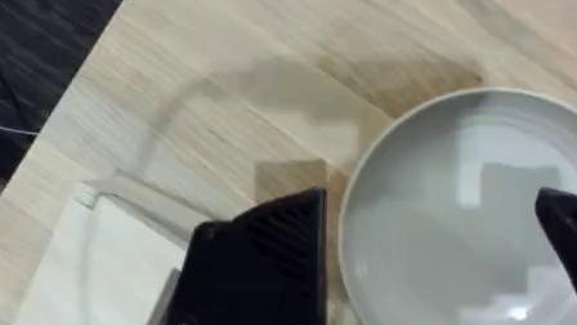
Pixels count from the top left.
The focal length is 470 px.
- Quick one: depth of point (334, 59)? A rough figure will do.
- Roughly 29 cm.
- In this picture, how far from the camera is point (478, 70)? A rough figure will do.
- Roughly 28 cm.
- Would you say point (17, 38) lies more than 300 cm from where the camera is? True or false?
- False.
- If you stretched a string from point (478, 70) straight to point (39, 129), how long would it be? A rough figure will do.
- Roughly 126 cm.
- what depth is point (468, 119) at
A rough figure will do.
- Roughly 28 cm.
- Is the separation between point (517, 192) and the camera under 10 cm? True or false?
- False.
